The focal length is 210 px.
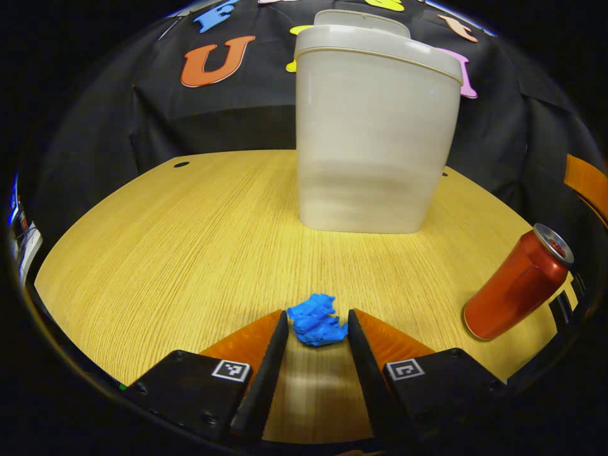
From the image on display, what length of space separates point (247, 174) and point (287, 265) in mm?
309

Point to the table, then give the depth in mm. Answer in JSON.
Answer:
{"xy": [170, 253], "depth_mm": 204}

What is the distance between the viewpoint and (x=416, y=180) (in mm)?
194

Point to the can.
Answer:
[515,285]

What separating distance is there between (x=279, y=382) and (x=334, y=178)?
0.21 m

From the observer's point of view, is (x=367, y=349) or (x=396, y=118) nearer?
(x=367, y=349)

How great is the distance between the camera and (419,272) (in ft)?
0.61

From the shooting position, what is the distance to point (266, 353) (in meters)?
0.09

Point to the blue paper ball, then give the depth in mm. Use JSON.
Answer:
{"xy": [316, 322], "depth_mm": 126}

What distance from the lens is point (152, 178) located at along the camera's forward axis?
1.470 feet

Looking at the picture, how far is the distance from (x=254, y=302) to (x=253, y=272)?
38 millimetres

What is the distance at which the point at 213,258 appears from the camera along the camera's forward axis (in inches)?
7.99

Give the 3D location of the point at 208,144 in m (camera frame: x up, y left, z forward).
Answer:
(0.342, 0.351, 0.614)

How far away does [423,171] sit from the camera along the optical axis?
7.33 inches

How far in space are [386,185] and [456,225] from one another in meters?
0.18

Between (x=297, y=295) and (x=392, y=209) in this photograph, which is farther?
(x=392, y=209)

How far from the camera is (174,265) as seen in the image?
0.622 feet

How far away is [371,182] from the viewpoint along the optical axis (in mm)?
201

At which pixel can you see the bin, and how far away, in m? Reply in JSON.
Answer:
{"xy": [373, 126], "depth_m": 0.161}

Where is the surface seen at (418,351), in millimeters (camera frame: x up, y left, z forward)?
(-75, -59, 75)

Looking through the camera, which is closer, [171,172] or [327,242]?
[327,242]
